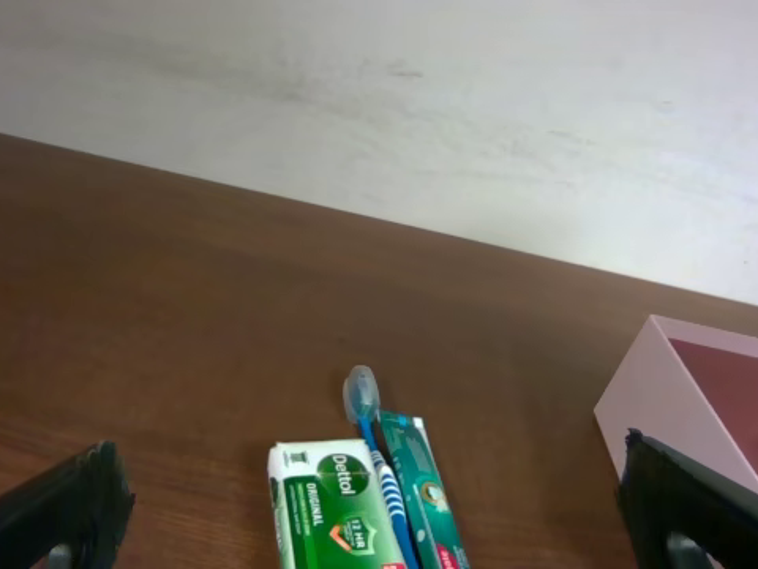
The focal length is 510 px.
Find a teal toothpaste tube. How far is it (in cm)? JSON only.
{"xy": [431, 520], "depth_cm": 26.4}
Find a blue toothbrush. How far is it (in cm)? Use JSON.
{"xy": [362, 397], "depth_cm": 33.0}
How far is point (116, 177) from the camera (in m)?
0.578
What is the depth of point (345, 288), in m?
0.477
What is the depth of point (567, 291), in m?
0.565
